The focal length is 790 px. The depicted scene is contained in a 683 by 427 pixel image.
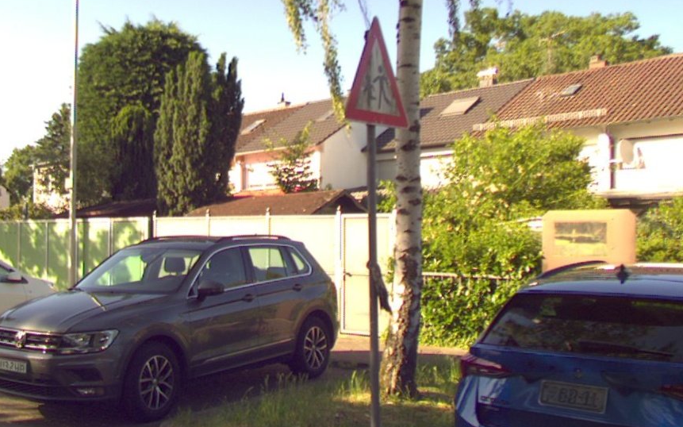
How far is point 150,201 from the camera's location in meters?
16.8

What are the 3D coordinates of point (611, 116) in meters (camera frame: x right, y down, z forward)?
(8.70, -3.13, 28.47)

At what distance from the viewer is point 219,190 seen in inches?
609

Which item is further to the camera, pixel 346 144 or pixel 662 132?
pixel 346 144

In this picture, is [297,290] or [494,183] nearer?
[297,290]

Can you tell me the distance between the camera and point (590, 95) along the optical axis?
31.2 meters

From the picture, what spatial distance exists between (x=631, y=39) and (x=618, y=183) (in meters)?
25.1

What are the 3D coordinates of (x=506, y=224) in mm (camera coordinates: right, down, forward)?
(2381, 161, 12526)

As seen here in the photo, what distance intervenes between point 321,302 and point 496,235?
3220mm

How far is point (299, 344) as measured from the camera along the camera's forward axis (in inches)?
353

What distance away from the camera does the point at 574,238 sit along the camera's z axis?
10.9 metres

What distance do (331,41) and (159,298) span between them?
3070 millimetres

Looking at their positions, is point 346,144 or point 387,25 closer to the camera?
point 387,25

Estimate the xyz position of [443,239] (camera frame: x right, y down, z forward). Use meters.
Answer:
(1.45, 0.37, 12.26)

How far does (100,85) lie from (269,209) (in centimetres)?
1208

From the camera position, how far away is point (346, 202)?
48.6ft

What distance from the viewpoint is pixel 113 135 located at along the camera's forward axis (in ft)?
77.5

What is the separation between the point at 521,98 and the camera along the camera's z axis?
112 feet

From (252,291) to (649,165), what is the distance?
75.2 ft

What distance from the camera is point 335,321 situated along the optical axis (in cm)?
955

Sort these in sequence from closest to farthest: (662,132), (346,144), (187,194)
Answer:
(187,194)
(662,132)
(346,144)

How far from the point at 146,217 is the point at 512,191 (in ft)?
25.6

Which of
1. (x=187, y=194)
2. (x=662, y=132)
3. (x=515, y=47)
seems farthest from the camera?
(x=515, y=47)
